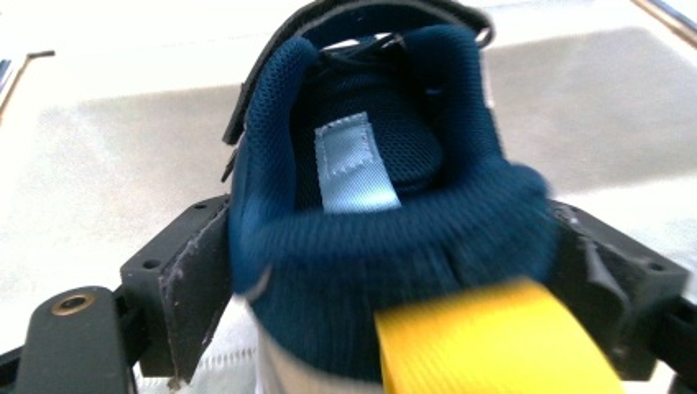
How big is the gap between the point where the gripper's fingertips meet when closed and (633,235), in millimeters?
136

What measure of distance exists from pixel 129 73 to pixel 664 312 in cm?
28.4

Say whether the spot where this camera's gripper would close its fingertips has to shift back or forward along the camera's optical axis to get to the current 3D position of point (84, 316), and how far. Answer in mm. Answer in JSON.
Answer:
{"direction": "back", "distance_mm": 57}

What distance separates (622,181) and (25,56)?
38.2cm

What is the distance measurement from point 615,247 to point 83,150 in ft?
0.783

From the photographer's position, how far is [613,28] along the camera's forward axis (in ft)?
0.886

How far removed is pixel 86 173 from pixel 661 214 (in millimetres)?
293

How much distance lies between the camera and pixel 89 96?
0.726 ft

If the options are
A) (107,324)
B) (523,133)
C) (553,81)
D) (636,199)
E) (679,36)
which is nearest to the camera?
(107,324)

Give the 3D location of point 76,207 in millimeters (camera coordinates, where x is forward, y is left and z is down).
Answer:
(174, 134, 5)

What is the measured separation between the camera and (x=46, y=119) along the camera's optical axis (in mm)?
210

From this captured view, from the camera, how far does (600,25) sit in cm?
27.2

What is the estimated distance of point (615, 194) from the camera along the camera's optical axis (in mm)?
181

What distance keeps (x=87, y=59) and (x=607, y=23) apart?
1.256ft

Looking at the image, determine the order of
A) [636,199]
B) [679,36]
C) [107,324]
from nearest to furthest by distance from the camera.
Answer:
1. [107,324]
2. [636,199]
3. [679,36]

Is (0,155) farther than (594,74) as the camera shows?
No

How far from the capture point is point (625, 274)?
2.51 inches

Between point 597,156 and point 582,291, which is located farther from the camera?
point 597,156

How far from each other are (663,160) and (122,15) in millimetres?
380

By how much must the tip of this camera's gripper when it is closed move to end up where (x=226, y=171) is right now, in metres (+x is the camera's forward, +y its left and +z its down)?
(0.066, 0.071, -0.020)

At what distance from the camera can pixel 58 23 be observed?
27.0 cm

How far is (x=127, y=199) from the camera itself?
0.580 feet

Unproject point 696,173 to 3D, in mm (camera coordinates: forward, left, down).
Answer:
(189, -185, -13)

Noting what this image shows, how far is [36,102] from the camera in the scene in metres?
0.218

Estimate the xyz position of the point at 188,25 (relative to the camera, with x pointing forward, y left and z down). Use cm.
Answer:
(26.8, 12.1, -13.0)

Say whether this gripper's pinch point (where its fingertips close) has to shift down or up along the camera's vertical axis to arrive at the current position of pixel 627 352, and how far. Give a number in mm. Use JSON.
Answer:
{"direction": "down", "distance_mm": 21}

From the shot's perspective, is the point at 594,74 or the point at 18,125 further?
the point at 594,74
